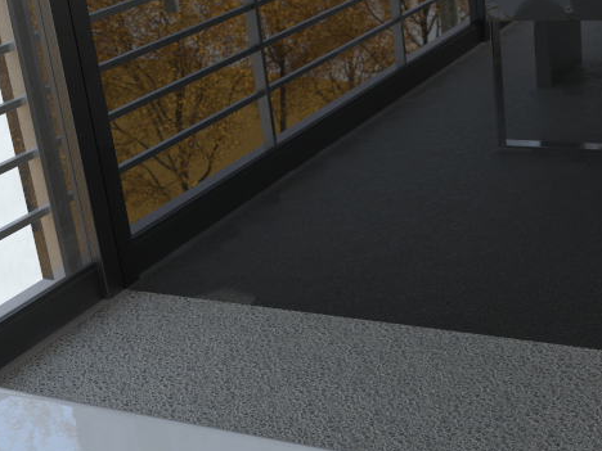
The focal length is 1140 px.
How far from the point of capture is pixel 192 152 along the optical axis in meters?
2.65

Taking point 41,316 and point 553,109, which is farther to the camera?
point 41,316

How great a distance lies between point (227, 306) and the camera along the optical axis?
276 centimetres

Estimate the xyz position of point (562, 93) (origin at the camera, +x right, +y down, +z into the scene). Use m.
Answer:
(0.50, -0.25, 2.16)

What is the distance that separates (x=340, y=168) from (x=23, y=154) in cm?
446

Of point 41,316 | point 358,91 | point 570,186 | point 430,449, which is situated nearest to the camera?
point 430,449

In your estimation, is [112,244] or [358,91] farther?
[112,244]

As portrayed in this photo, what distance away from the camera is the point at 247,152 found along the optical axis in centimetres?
258

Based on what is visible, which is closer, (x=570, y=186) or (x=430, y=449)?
(x=430, y=449)

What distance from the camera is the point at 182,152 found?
105 inches

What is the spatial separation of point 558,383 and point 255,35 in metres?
0.97

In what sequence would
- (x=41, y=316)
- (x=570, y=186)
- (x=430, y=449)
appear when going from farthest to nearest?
(x=41, y=316) → (x=570, y=186) → (x=430, y=449)

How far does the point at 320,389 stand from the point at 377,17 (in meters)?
0.76

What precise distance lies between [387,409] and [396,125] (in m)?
0.58

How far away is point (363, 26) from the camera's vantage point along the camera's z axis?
231 centimetres

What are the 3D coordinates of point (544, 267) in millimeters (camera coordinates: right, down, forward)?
(500, 87, 2316)

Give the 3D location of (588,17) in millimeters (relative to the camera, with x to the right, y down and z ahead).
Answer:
(530, -385, 2075)

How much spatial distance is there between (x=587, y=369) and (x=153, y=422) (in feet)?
4.00

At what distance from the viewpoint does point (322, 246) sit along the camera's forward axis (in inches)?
101

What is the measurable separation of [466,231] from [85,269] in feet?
3.23

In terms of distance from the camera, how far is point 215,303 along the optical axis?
2.78 metres

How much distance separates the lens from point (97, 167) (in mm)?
2801

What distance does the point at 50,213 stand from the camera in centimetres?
662
